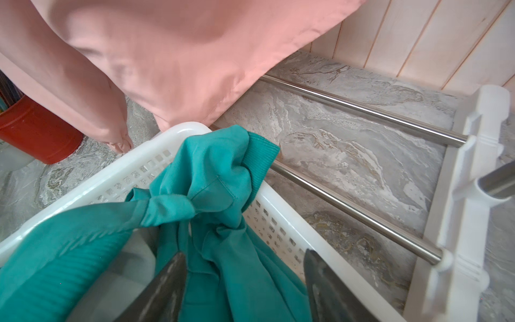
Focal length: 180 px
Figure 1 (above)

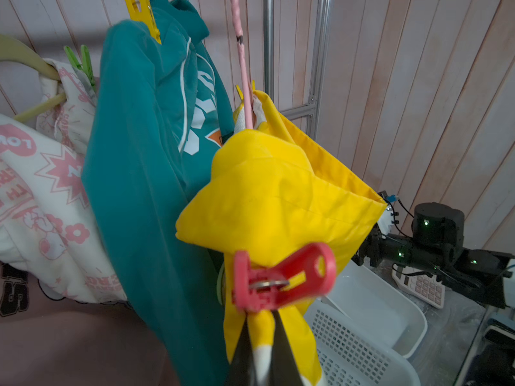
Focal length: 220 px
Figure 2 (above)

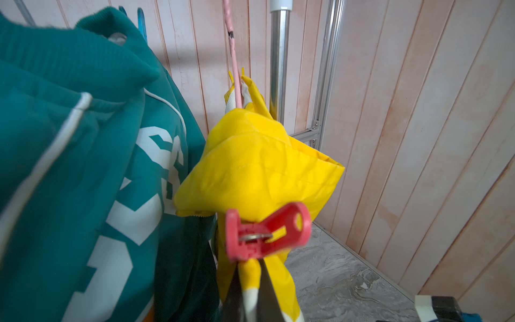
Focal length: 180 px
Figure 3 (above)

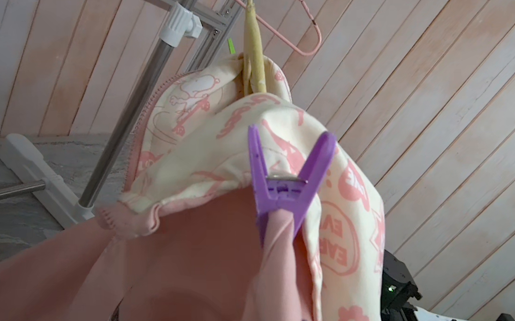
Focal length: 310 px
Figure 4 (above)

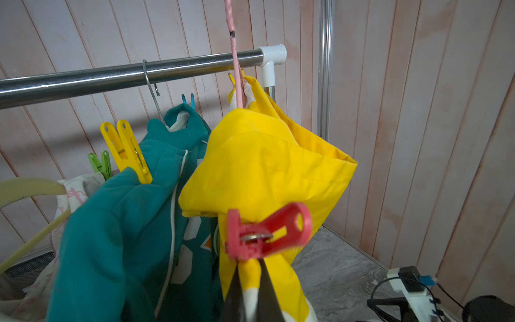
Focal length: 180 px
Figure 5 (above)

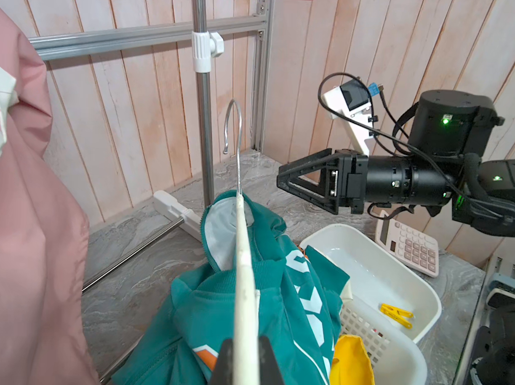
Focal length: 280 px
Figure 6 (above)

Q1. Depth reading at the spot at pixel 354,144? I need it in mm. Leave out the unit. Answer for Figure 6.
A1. 350

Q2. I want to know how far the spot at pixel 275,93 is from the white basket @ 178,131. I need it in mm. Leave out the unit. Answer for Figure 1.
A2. 235

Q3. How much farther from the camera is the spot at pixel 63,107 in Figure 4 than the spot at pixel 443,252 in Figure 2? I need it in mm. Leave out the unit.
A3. 375

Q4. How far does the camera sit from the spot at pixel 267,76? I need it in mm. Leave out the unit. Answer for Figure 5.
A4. 306

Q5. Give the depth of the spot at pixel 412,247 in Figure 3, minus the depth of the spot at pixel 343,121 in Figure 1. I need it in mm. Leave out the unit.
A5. 249

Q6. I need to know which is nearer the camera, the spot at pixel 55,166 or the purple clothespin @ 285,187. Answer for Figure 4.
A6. purple clothespin @ 285,187

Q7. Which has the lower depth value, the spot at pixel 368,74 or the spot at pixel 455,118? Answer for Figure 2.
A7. spot at pixel 455,118

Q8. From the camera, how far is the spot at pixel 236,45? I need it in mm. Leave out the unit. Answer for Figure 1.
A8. 234

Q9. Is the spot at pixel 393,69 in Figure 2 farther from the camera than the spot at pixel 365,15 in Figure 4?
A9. no

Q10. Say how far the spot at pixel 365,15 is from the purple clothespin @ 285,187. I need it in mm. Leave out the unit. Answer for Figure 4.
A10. 773

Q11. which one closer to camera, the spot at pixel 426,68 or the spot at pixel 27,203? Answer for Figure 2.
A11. spot at pixel 27,203

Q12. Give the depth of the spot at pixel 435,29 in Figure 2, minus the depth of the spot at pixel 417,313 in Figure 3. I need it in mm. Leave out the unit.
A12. 281

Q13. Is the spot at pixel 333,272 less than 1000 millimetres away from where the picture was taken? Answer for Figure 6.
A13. yes

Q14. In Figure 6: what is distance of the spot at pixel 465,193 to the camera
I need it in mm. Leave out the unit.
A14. 314

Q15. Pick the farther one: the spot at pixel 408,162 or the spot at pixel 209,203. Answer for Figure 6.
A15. spot at pixel 209,203

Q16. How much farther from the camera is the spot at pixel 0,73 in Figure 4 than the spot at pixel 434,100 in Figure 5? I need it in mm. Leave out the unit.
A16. 117

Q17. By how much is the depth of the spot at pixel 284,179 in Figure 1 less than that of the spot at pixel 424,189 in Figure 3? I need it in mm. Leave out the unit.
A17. 226

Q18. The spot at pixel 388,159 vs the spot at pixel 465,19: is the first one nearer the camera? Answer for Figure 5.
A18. no

